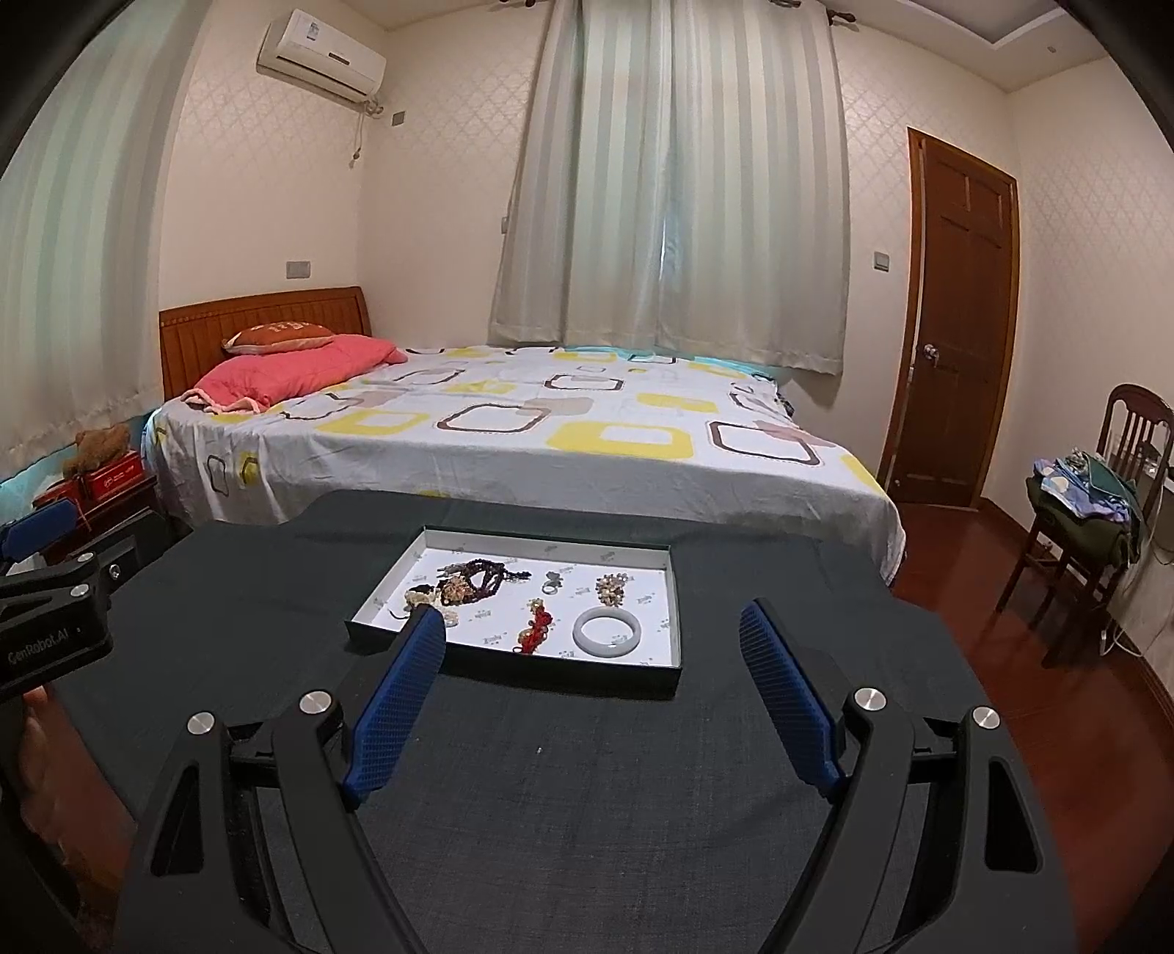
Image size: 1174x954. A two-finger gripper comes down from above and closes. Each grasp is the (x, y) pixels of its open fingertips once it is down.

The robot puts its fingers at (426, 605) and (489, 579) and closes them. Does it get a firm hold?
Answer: Yes

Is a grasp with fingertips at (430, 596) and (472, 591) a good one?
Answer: No

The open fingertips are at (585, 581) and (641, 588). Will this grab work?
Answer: Yes

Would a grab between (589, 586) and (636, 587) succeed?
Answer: Yes

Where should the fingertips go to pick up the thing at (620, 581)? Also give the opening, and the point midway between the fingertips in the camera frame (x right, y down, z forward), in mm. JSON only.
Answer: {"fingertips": [[589, 584], [635, 590]], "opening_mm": 55, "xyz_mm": [23, 112, 518]}

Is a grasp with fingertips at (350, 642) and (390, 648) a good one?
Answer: No

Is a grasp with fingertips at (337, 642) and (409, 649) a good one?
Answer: Yes

